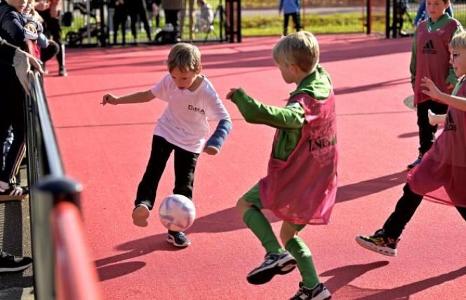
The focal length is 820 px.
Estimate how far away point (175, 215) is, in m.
5.293
